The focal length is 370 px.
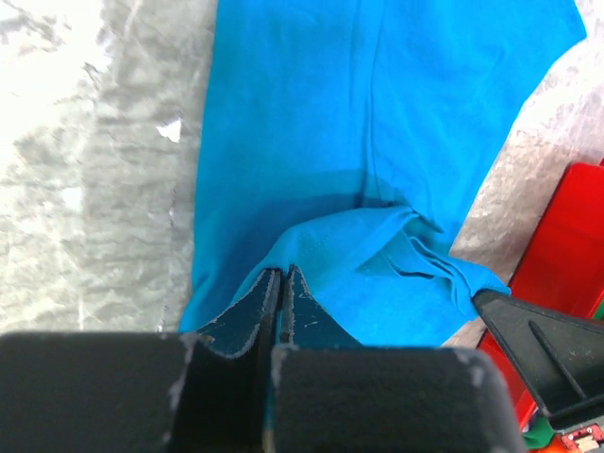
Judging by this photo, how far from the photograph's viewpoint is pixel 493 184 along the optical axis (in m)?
0.296

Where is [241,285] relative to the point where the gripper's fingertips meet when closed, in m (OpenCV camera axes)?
(-0.025, 0.012, 0.043)

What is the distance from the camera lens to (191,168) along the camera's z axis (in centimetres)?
16.5

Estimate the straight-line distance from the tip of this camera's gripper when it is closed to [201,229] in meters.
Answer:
0.052

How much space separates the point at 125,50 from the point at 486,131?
22.4cm

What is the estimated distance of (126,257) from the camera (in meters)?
0.166

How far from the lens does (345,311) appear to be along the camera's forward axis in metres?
0.244

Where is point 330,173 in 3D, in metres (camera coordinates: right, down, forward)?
(0.016, -0.030, 0.199)

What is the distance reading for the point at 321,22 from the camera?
16.2 cm

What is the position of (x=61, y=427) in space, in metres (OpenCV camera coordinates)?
(-0.019, 0.016, 0.029)

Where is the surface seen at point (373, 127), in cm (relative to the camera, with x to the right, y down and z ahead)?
(3.9, -5.5, 20.0)

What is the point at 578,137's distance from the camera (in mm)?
339

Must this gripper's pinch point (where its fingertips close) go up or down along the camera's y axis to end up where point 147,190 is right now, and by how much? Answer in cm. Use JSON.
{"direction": "up", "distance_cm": 3.4}

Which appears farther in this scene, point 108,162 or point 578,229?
point 578,229

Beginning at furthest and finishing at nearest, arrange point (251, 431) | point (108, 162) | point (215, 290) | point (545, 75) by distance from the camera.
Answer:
point (545, 75) > point (215, 290) > point (108, 162) > point (251, 431)

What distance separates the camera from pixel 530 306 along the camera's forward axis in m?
0.231

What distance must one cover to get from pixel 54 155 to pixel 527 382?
0.900 ft

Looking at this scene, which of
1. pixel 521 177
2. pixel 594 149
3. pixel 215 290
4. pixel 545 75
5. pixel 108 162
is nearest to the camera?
pixel 108 162

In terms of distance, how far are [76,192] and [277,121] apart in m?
0.090

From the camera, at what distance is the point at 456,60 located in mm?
206

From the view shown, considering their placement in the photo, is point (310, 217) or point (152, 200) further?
point (310, 217)

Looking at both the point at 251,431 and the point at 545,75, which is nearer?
the point at 251,431

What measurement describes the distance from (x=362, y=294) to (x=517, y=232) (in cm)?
20.6

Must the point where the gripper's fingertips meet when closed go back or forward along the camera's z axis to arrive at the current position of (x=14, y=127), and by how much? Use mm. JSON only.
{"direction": "back", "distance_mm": 23}

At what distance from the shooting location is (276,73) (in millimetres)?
162

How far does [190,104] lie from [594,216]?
354mm

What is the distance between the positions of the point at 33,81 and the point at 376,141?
6.10 inches
